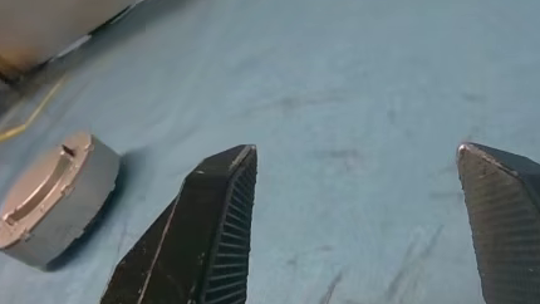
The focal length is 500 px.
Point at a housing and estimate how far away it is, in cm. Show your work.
Position in the image: (54, 201)
Edges: (12, 257), (98, 139)
Apparent span = sqrt((98 - 12)^2 + (257 - 139)^2) = 146 px
Physical span ≈ 9.0 cm
Distance = focal length * physical span / apparent span = 500 * 9.0 / 146 = 30.8 cm
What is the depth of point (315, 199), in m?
0.228
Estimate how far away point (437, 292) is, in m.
0.162
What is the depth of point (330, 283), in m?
0.192
